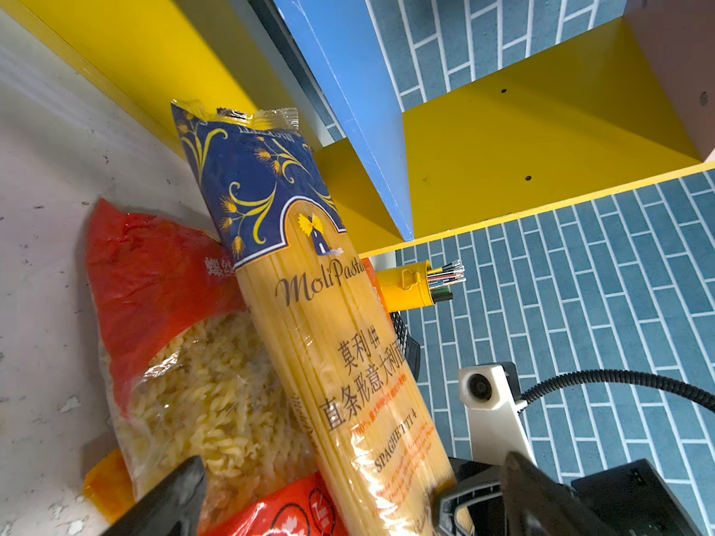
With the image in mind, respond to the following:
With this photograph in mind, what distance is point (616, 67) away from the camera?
1.133 ft

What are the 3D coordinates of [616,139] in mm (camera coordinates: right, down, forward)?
(256, -117, 314)

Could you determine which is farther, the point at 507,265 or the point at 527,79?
the point at 507,265

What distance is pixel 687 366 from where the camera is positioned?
59.1 cm

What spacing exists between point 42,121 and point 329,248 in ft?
0.562

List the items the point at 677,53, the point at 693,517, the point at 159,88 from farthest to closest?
the point at 693,517, the point at 677,53, the point at 159,88

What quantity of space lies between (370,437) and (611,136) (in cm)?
36.3

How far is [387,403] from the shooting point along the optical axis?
6.22 inches

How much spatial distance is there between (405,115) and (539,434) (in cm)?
66.7

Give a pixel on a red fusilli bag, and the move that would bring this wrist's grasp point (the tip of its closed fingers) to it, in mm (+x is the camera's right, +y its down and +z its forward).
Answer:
(152,274), offset (-107, -55, 69)

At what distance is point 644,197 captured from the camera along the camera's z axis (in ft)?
2.414

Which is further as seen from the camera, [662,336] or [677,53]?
[662,336]

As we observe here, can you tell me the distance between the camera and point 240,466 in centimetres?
13.2

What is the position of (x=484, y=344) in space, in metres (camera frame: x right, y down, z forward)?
(0.321, 0.184, 0.757)

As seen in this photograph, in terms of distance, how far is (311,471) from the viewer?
140mm

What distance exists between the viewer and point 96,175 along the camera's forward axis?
7.37 inches

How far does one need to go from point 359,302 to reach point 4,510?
18.2 cm

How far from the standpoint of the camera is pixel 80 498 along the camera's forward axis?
0.470 ft
